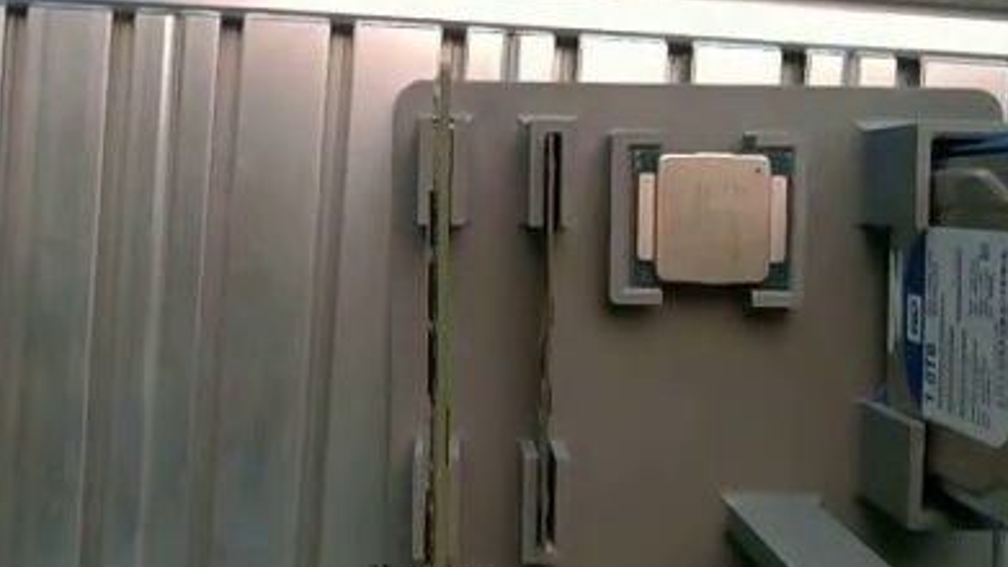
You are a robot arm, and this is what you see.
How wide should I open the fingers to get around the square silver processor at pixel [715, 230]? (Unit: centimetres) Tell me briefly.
3.8cm, roughly.

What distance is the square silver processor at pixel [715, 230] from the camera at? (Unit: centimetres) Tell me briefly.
Close to 33.7cm.

